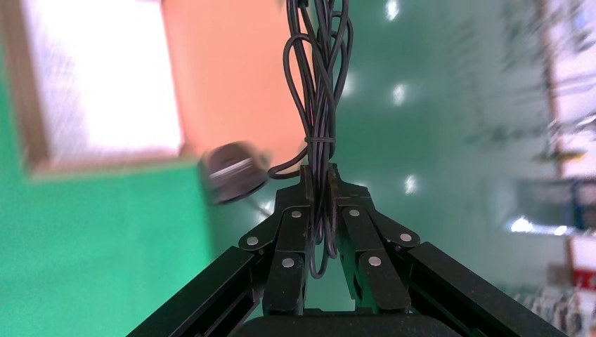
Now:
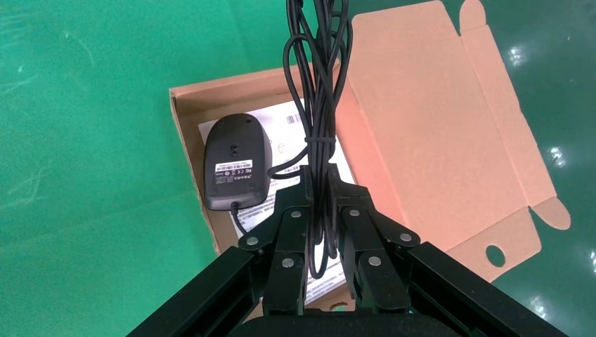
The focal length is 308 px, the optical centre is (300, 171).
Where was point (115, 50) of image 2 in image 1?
out of view
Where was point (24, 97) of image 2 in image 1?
out of view
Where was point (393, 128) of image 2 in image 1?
[222, 37]
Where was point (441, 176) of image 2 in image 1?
[253, 88]
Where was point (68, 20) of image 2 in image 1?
out of view
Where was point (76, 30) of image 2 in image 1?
out of view
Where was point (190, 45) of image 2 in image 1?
out of view
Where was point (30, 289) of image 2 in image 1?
out of view
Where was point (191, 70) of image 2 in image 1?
out of view
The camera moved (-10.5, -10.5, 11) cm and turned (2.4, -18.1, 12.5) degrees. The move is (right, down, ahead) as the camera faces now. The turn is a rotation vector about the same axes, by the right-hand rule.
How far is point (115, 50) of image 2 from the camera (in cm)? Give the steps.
Same point in image 1: out of view, so can't triangulate
Depth by eye ≈ 30.6 cm
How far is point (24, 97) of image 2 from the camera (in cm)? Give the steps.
Same point in image 1: out of view, so can't triangulate
Depth by eye ≈ 27.1 cm
